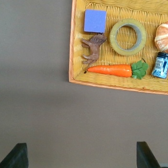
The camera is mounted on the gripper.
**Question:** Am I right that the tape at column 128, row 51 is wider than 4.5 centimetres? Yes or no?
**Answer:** yes

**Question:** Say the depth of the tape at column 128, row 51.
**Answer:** 58.3 centimetres

